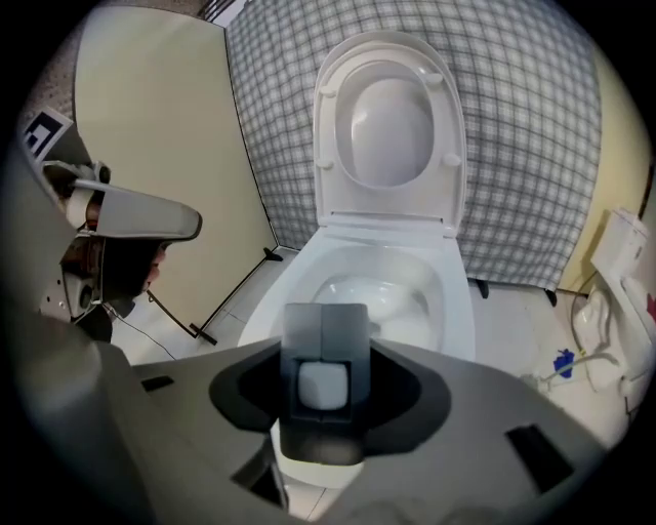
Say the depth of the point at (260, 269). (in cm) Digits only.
103.8
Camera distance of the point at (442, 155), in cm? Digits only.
25.1
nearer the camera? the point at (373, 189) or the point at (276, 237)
point at (373, 189)
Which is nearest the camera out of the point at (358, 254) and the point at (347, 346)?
point at (347, 346)
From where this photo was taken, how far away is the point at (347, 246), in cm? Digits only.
38.2
